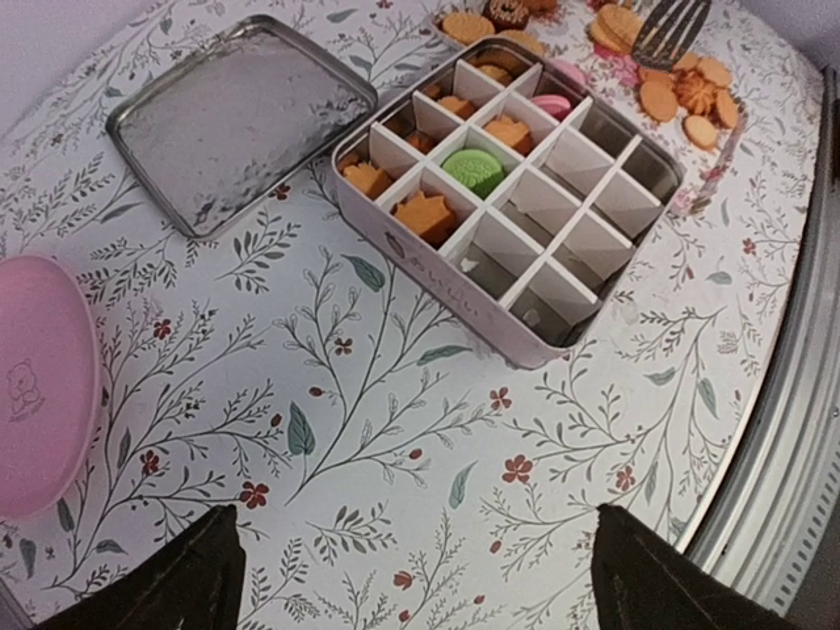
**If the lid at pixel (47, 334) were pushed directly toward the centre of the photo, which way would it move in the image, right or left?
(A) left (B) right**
B

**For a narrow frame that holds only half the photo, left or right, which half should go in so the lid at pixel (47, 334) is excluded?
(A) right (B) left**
A

